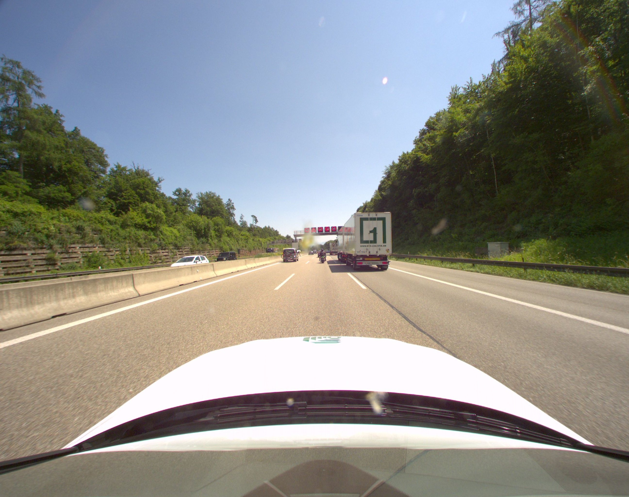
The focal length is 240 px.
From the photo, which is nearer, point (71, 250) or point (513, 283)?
point (513, 283)

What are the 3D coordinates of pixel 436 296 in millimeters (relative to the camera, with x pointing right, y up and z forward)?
(3577, -1495, 7148)

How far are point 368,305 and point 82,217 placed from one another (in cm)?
4035

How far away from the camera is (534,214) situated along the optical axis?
747 inches

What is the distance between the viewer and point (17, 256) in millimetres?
22787

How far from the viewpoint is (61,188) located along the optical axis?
43.5 metres

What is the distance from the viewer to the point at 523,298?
6785 mm

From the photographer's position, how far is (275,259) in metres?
32.4

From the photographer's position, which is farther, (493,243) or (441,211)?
(441,211)

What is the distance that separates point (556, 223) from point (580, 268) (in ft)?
30.1

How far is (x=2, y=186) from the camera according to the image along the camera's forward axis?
115 feet

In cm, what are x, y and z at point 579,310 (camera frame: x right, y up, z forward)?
(595, -143, 537)

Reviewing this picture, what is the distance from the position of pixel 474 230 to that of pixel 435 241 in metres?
5.26

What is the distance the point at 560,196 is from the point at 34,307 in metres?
28.1

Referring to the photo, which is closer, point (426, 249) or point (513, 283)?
point (513, 283)

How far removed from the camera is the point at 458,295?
7363mm

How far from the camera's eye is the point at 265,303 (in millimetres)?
6674

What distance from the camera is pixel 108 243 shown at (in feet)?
107

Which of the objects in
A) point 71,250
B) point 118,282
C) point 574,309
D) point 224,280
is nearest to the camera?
point 574,309

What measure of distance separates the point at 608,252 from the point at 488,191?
2202cm

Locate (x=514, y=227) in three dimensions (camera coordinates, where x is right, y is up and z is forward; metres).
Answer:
(16.11, 1.63, 19.41)

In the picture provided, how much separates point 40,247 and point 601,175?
157 feet

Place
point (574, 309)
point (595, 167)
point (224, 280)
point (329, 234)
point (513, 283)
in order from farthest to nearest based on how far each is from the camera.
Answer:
point (329, 234) > point (595, 167) > point (224, 280) > point (513, 283) > point (574, 309)
